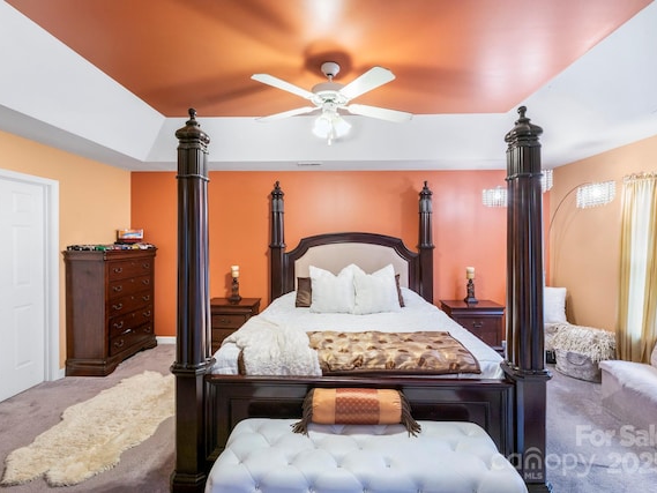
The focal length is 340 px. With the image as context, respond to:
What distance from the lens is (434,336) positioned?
2.57 m

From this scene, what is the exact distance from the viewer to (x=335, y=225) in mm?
4528

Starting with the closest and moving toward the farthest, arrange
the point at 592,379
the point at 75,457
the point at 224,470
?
the point at 224,470 → the point at 75,457 → the point at 592,379

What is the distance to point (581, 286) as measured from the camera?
4.05 m

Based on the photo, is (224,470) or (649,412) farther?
(649,412)

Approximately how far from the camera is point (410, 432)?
5.93ft

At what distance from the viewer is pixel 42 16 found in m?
2.02

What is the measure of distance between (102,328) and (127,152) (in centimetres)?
191

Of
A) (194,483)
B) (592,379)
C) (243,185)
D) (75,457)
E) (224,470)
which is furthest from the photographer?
(243,185)

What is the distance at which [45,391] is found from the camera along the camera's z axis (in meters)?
3.29

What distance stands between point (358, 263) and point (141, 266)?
2.75m

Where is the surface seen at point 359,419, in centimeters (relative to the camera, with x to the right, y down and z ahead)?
(17, 94, 185)

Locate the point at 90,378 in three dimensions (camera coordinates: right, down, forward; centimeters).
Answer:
(-251, 139, 360)

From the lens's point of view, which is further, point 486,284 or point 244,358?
point 486,284

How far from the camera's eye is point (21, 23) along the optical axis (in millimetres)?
2061

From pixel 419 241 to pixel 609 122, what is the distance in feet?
6.98

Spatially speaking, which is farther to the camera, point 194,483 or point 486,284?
point 486,284

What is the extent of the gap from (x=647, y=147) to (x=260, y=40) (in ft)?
11.7

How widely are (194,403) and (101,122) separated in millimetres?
2713

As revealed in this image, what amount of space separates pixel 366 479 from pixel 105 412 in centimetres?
247

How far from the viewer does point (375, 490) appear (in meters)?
1.50

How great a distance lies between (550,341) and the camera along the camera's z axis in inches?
149

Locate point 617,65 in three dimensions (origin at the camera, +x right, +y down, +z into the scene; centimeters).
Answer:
(200, -125, 239)
